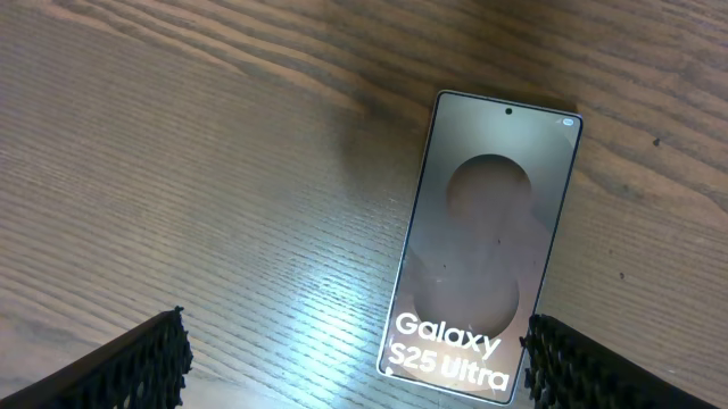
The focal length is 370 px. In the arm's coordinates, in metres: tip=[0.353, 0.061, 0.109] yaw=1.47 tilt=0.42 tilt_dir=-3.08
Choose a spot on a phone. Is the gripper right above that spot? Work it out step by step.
Phone: pixel (502, 142)
Going straight down, the gripper lands at: (380, 254)
Offset right in the image ≈ 0.063 m
Offset up in the image ≈ 0.063 m
Image right, in the arm's axes = (cos(yaw), sin(yaw)) = (cos(1.47), sin(1.47)) = (0.101, 0.995)
Image up, in the arm's axes = (-sin(yaw), cos(yaw)) = (-0.995, 0.101)
Move = offset right × image right + offset up × image up = 0.063 × (0.101, 0.995) + 0.063 × (-0.995, 0.101) = (-0.056, 0.069) m
New position = tip + move = (0.353, 0.061) + (-0.056, 0.069) = (0.297, 0.130) m
Distance to move = √((-0.056)² + 0.069²) = 0.089 m
Lined up (within 0.02 m)? 0.089 ≥ 0.02, so no
